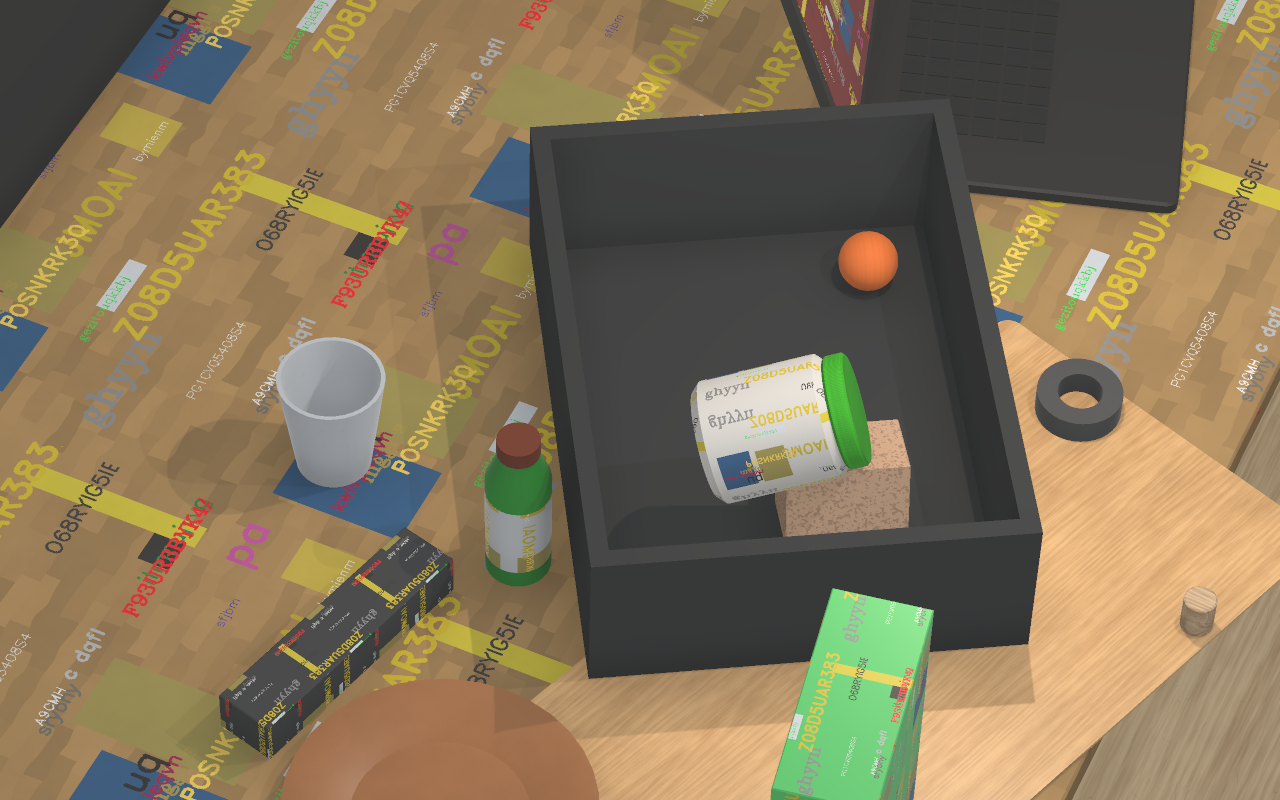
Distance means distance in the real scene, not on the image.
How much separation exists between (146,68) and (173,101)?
4.0 cm

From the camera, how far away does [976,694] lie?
10.790 ft

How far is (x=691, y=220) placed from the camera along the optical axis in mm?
3531

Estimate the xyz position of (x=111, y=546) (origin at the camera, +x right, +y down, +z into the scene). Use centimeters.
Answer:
(-36.3, 10.1, 336.0)

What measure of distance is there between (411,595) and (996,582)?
39.3 cm

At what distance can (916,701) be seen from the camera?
3050 millimetres

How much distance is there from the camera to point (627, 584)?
3.218 metres

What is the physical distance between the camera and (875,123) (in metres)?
3.476

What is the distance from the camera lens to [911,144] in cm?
349.7

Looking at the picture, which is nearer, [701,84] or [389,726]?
[389,726]

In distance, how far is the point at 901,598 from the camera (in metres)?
3.263

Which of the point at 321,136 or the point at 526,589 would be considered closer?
the point at 526,589

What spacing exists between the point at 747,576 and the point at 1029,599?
0.651 ft

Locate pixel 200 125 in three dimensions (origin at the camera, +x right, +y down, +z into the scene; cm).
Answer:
(-32.5, -20.3, 362.1)

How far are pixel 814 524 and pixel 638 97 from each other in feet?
1.495

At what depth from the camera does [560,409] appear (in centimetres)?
336.4

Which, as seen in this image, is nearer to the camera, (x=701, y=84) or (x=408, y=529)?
(x=408, y=529)
